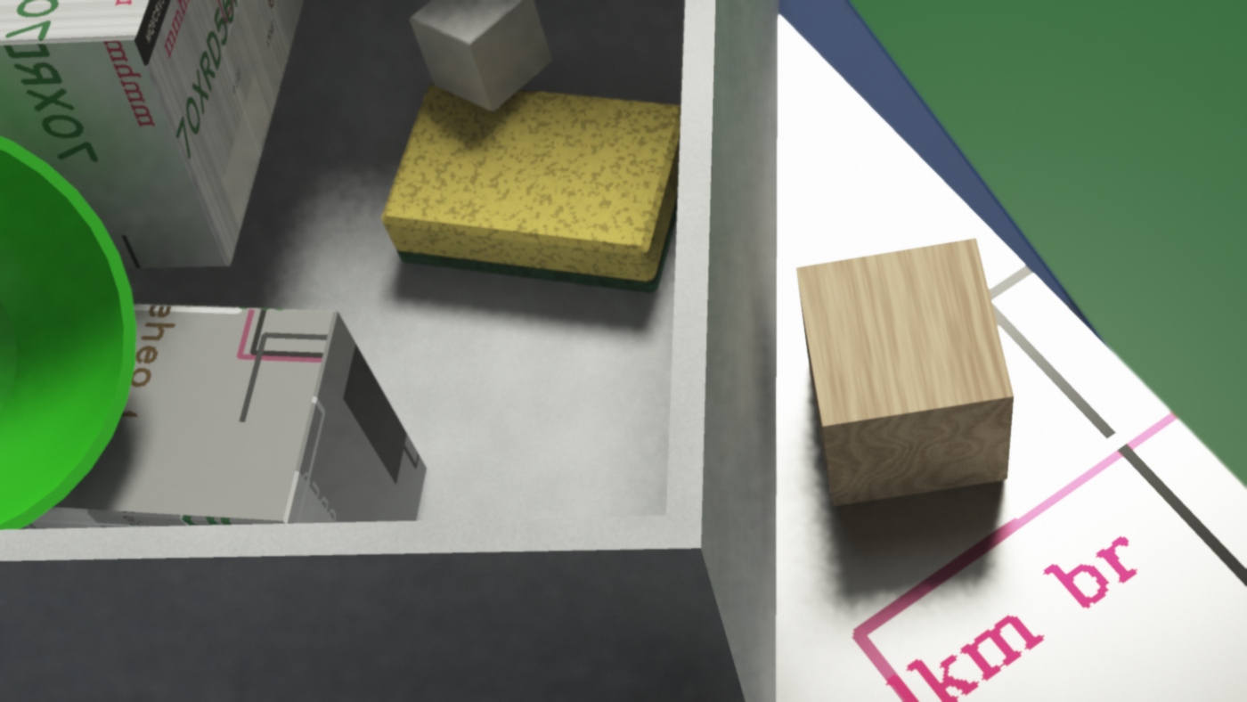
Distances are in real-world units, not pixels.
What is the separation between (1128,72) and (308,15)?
1120 mm

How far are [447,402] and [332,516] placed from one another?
93mm

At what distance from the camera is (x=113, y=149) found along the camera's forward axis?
1.480 feet

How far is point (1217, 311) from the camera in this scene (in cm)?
145.3

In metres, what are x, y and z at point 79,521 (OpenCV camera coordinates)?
(-0.134, 0.042, 0.435)

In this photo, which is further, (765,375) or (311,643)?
(765,375)

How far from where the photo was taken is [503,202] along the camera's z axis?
1.771ft

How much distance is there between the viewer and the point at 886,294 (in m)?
0.477

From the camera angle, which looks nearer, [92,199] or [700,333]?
[700,333]

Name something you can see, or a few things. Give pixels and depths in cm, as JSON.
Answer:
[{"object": "sponge", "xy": [540, 188], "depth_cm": 54.0}]

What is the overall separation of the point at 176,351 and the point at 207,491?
4.2 cm

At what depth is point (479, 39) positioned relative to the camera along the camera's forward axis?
1.752 ft

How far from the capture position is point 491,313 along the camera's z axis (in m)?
0.550

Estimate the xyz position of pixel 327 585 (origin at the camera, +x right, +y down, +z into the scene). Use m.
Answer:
(-0.057, 0.045, 0.343)

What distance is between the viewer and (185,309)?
17.89 inches

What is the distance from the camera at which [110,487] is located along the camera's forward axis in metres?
0.431

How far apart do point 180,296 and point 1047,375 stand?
0.273m

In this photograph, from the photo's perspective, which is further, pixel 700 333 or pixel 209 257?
pixel 209 257
